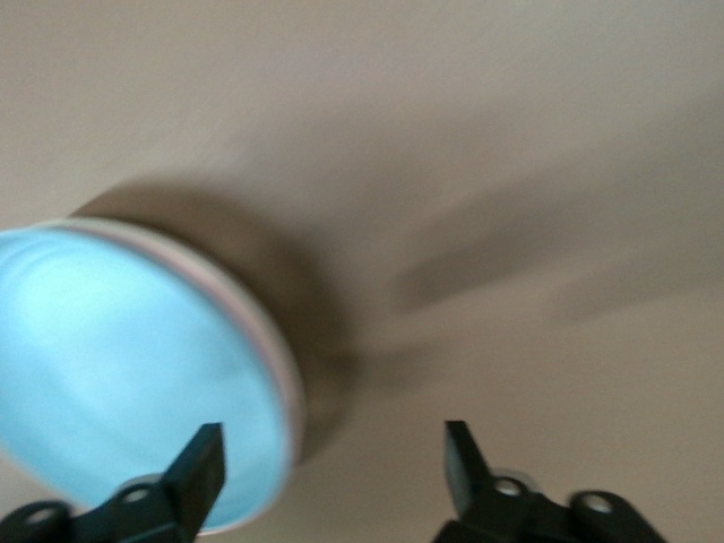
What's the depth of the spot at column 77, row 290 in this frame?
23 cm

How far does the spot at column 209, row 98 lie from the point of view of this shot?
20 cm

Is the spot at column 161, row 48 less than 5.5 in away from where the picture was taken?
no

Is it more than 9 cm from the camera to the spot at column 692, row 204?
yes

